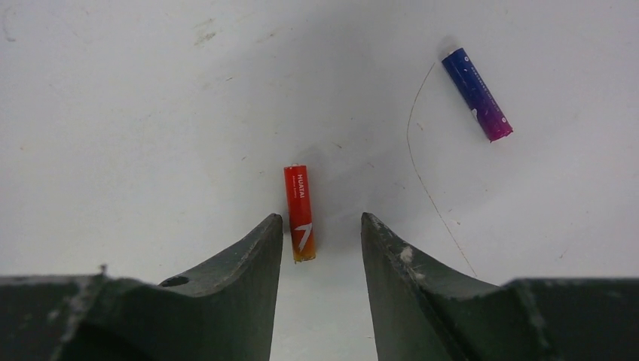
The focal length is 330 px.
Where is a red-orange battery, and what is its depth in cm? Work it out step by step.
Position in the image: (299, 213)
Edge pixels: (294, 165), (305, 260)
Apparent span = √((305 − 294)² + (260 − 165)²) = 96 px
Actual span ≈ 4.4 cm
Depth = focal length × actual span / apparent span = 330 × 4.4 / 96 = 15.1 cm
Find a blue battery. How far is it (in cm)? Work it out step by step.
Position in the image: (477, 94)
Edge pixels: (451, 53), (502, 137)
Apparent span = √((502 − 451)² + (137 − 53)²) = 98 px
Actual span ≈ 4.3 cm
Depth = focal length × actual span / apparent span = 330 × 4.3 / 98 = 14.5 cm
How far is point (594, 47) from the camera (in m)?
0.146
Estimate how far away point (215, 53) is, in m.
0.151
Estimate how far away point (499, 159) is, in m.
0.150
